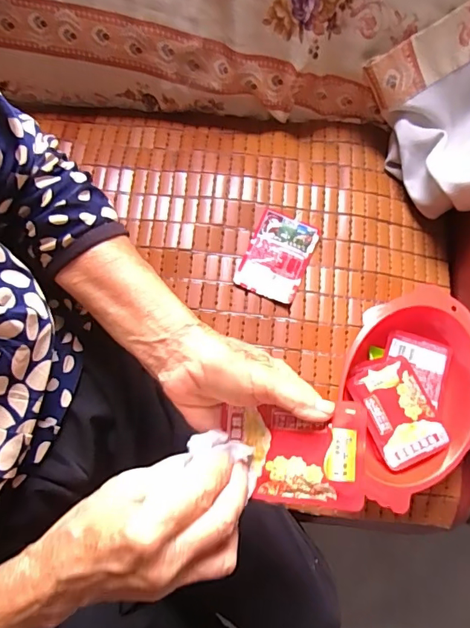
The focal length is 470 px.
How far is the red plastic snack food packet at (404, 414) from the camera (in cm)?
48.9
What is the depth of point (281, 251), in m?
0.55
